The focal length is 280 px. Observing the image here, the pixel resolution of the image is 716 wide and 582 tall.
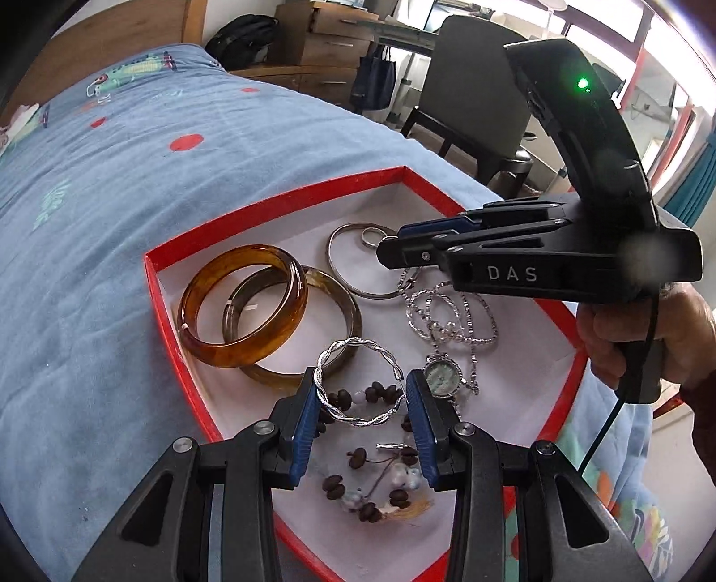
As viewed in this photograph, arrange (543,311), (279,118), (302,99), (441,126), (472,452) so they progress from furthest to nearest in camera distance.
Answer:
1. (441,126)
2. (302,99)
3. (279,118)
4. (543,311)
5. (472,452)

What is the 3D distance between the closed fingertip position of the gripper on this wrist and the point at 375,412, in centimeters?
2.0

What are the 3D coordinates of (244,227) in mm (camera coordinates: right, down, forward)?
(-72, -47, 152)

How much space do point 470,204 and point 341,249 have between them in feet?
0.539

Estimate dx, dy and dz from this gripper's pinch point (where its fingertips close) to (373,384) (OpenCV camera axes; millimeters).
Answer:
(5, 5, 4)

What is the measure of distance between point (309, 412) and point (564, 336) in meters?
0.179

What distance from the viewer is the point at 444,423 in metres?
0.080

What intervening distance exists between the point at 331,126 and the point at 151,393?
0.359 m

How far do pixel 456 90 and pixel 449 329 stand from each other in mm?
920

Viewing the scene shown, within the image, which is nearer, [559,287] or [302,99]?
[559,287]

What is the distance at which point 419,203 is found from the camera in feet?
0.700

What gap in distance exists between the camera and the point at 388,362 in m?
0.142

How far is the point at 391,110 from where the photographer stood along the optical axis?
145.2 cm

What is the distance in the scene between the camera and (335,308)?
0.159m

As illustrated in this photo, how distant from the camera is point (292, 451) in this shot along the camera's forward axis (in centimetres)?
6.9

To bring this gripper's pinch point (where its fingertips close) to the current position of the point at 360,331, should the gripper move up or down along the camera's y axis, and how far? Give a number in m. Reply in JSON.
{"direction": "up", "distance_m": 0.021}

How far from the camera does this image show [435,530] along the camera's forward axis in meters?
0.099

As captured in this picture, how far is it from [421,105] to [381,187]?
900 mm

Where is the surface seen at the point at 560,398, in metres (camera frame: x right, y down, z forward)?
(0.115, 0.055, 0.125)

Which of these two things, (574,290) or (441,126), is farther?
(441,126)

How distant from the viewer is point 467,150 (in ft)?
2.540

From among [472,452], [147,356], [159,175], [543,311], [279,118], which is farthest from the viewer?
[279,118]

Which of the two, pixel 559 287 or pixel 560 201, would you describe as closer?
pixel 559 287

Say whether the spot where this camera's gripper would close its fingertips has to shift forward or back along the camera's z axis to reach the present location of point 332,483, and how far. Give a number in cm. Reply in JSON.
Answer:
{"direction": "back", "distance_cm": 2.7}

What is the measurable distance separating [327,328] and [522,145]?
1504mm

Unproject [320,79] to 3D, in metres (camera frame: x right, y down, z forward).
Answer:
(-0.244, -1.276, 1.157)

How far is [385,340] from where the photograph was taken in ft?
0.510
